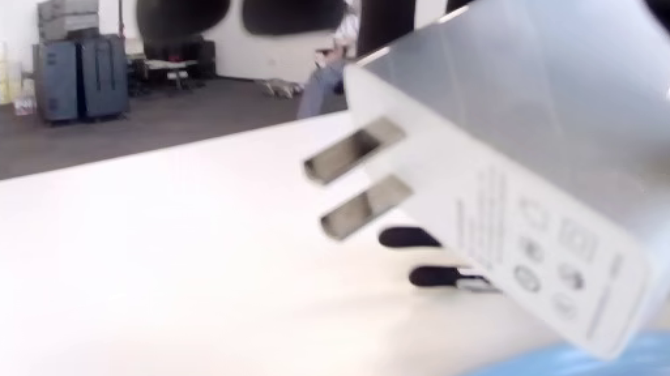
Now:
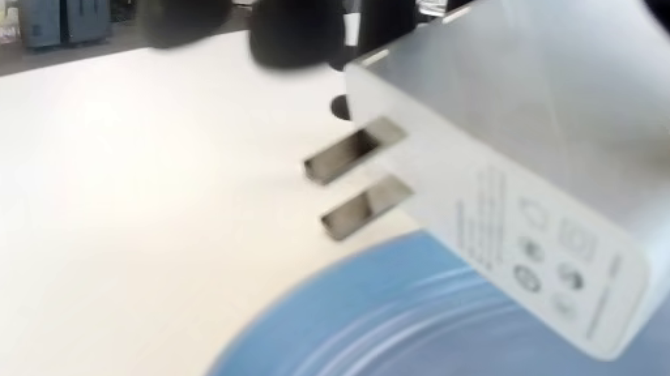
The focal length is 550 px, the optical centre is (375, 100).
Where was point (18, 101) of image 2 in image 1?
[51, 206]
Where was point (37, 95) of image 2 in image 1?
[69, 201]
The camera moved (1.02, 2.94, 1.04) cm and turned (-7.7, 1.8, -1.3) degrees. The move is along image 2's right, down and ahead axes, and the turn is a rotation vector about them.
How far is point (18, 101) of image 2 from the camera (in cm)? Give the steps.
Match in image 1: (51, 206)
Lens distortion: too large to triangulate
Depth ≈ 36.3 cm
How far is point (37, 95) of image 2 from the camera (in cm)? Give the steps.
Match in image 1: (69, 201)
Lens distortion: too large to triangulate
Depth ≈ 37.8 cm
